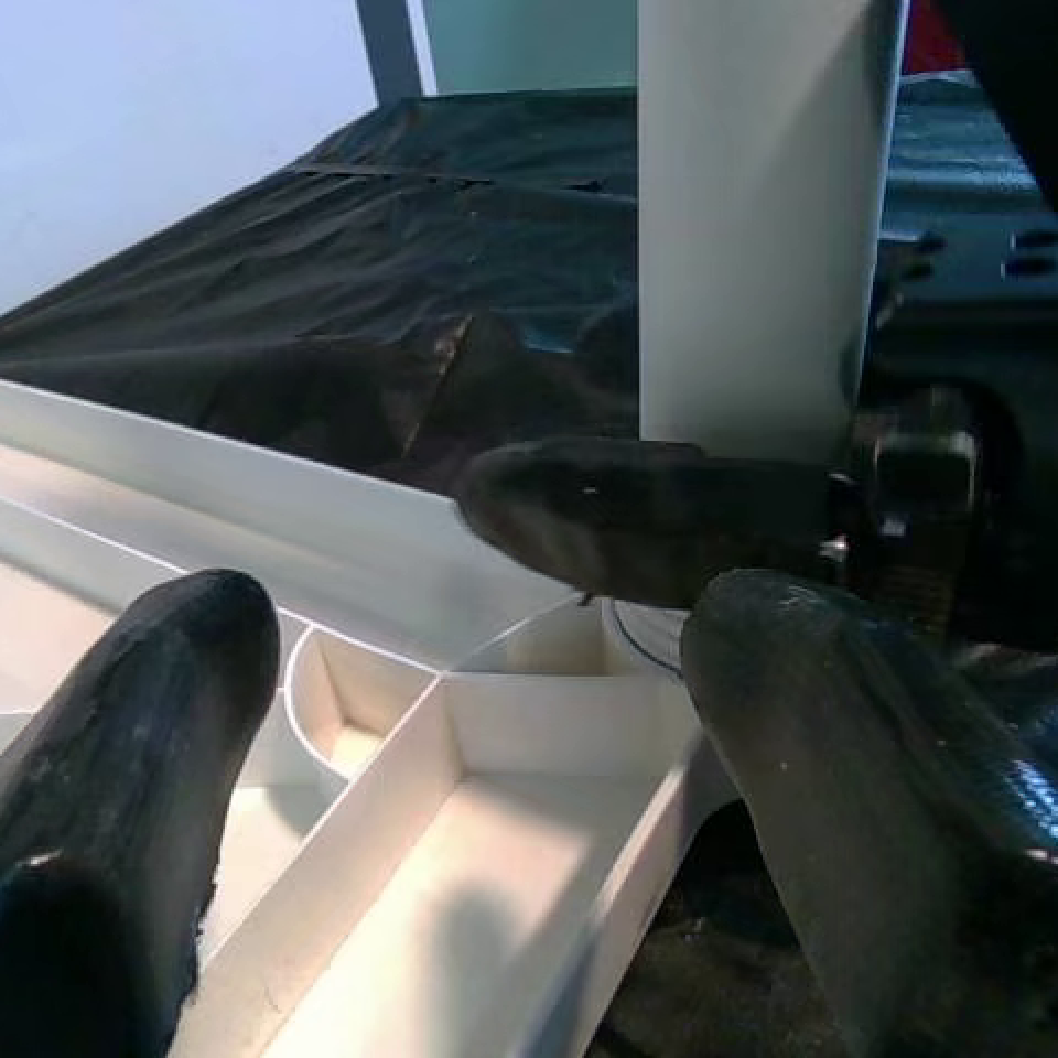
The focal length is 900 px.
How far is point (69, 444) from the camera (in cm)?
33.8
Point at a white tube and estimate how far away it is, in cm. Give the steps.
Pixel: (765, 93)
Endpoints: (640, 231), (876, 231)
Span in pixels = 876 − 640 = 236 px
True span ≈ 3.8 cm
Depth = focal length × true span / span in pixels = 900 × 3.8 / 236 = 14.5 cm
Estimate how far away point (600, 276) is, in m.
0.41
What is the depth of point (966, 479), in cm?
12.4
